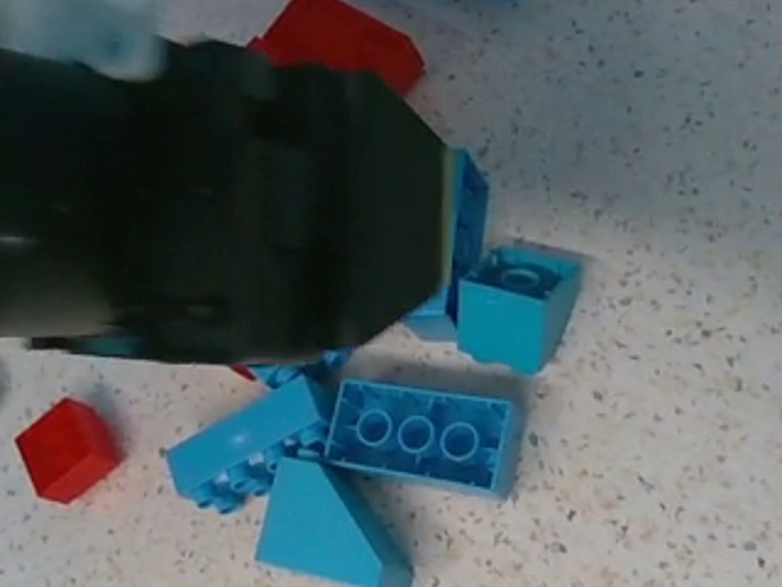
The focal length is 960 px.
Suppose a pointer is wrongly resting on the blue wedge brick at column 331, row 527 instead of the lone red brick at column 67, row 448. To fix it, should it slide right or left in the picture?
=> Left.
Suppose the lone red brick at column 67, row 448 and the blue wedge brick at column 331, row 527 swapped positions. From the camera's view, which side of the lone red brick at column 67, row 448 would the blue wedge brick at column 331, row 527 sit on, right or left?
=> Left.
